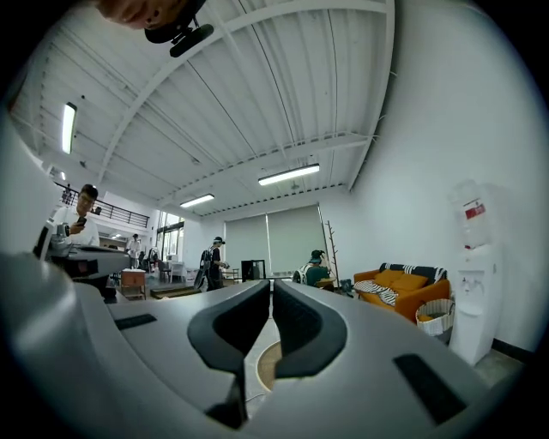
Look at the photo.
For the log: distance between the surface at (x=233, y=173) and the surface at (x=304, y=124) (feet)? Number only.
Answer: 5.1
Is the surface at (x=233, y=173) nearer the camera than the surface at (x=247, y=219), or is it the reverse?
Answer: surface at (x=233, y=173)
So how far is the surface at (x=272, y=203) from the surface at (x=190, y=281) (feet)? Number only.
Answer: 12.9
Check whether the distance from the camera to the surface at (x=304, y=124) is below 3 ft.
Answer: No
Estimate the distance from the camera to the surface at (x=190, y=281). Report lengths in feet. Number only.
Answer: 12.3
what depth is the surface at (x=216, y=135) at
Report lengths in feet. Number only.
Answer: 5.7
